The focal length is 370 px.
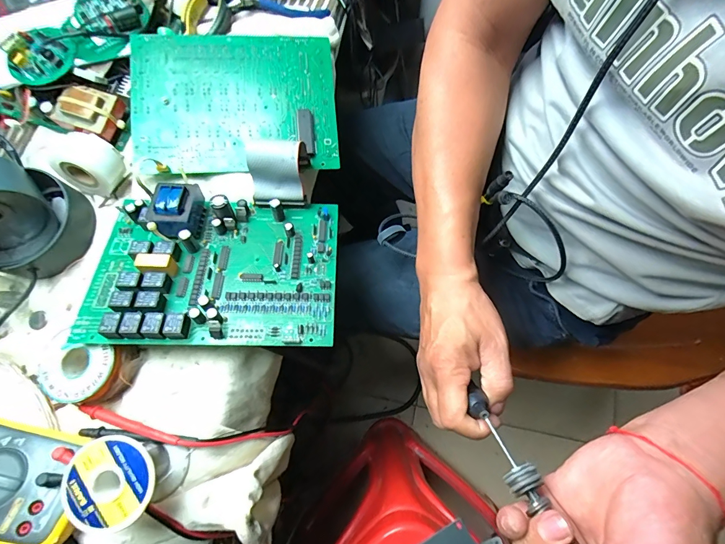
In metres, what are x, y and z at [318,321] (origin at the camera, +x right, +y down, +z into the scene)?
(-0.040, 0.045, 0.335)

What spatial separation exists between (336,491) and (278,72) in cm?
77.3

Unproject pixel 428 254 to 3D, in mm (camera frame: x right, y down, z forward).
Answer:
(61, -16, 340)

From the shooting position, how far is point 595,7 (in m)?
0.228

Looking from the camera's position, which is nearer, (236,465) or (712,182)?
(712,182)

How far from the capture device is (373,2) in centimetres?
62.8

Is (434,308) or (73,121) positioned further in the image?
(73,121)

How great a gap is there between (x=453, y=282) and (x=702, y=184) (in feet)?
0.561

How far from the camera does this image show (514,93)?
0.362 meters

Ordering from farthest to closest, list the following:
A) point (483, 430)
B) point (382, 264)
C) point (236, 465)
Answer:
1. point (382, 264)
2. point (236, 465)
3. point (483, 430)

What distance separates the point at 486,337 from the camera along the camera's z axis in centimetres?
30.1

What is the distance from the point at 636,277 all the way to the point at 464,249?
0.504ft

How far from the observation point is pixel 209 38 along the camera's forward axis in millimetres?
421

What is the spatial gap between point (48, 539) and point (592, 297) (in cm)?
52.2

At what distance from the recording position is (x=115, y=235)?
36.8 cm

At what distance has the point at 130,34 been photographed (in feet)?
1.311

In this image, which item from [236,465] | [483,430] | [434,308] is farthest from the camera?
[236,465]

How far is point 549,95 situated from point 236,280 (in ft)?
1.043

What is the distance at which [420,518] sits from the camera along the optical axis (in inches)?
20.39

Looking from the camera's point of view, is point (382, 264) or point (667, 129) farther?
point (382, 264)

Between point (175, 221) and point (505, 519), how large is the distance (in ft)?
1.138

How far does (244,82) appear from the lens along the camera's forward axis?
0.414 m

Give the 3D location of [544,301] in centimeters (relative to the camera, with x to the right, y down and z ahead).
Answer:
(21.7, 3.5, 43.8)
